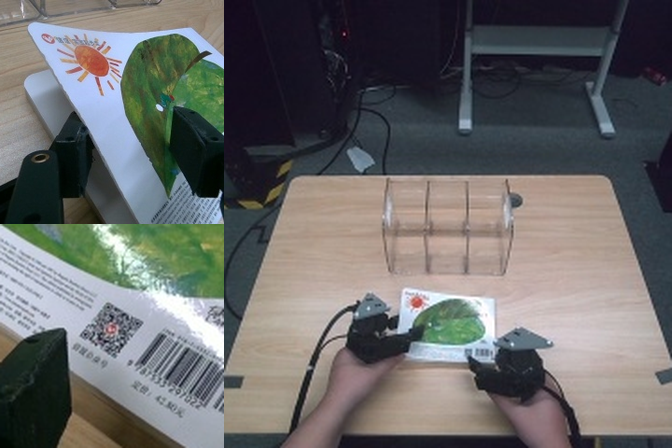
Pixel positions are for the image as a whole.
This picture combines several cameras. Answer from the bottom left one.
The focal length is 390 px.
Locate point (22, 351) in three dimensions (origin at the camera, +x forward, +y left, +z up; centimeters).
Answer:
(8.4, 1.8, -0.3)

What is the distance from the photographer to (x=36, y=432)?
0.074 metres

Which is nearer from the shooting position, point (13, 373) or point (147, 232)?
point (13, 373)

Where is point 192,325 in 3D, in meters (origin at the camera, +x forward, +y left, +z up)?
(0.118, -0.025, 0.003)

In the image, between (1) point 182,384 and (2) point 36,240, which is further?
(2) point 36,240

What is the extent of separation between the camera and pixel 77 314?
0.415 ft

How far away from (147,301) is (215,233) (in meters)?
0.035

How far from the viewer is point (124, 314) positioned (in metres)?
0.124

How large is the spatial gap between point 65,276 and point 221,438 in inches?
2.88

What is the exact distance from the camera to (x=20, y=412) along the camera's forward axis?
68mm

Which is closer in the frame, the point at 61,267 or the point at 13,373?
the point at 13,373

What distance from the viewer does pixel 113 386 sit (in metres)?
0.115

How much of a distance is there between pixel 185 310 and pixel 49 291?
0.046m

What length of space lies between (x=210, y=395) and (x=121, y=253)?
0.058 metres

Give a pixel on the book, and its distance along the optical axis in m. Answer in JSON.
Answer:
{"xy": [153, 237], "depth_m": 0.135}

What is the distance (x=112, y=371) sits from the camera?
0.383 feet

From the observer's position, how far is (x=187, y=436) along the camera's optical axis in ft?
0.340

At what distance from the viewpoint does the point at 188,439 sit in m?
0.103
